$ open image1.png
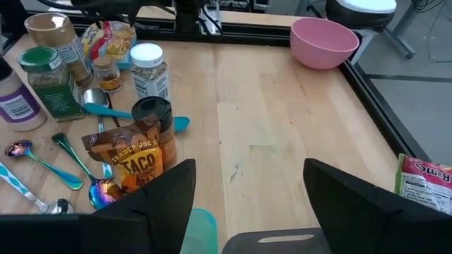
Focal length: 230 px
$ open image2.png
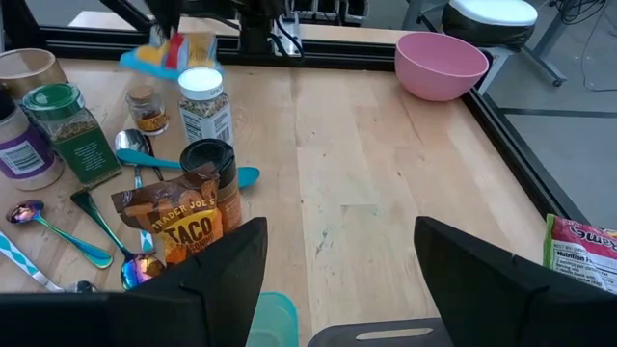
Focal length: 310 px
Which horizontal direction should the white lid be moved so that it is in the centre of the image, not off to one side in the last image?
right
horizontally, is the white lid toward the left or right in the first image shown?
left
